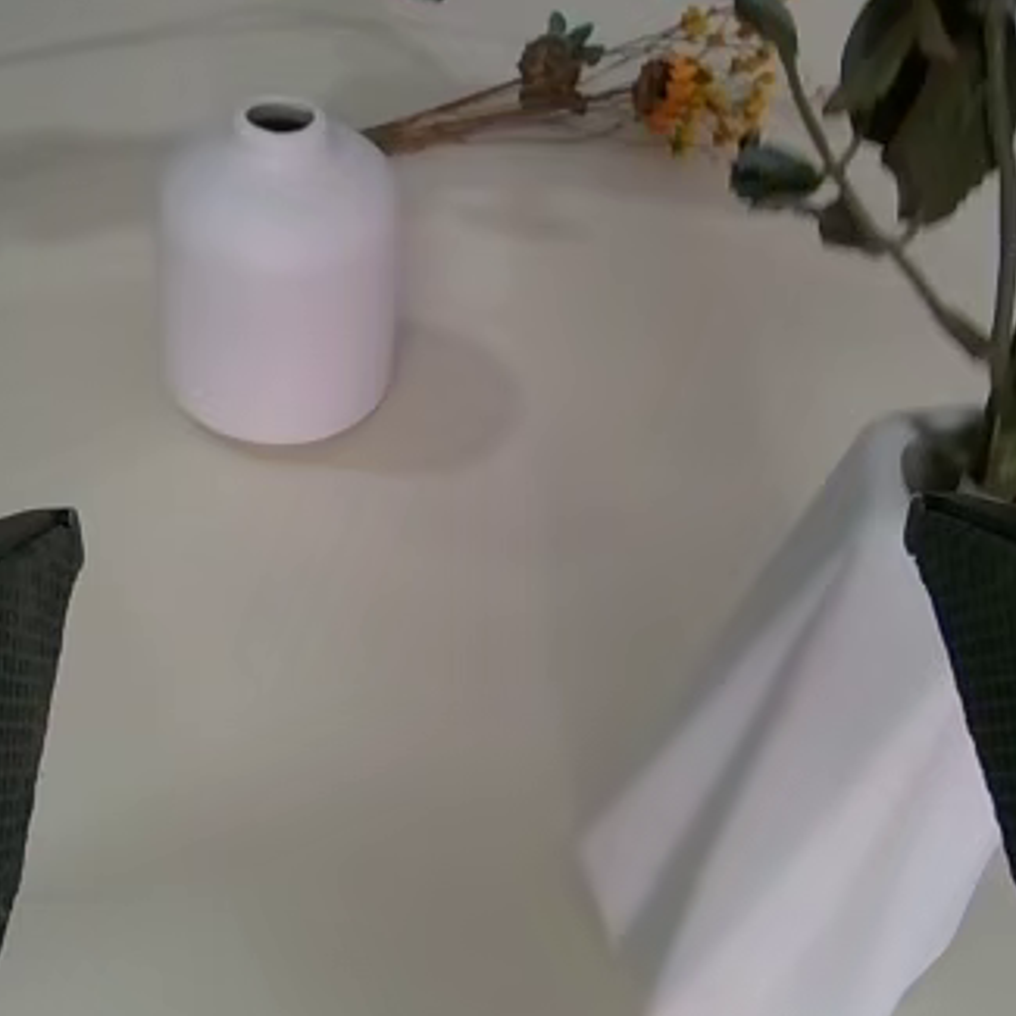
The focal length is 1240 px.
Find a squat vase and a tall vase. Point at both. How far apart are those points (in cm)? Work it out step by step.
Squat vase: at (273, 276), depth ≈ 34.8 cm
Tall vase: at (817, 839), depth ≈ 23.0 cm
Difference in the image plane ≈ 16.7 cm
Depth difference = 34.8 - 23.0 = 11.8 cm
Distance = √(difference in the image plane² + depth difference²) = √(16.7² + 11.8²) = 20.4 cm
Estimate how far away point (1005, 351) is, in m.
0.187
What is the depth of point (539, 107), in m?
0.512
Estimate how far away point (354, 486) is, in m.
0.401
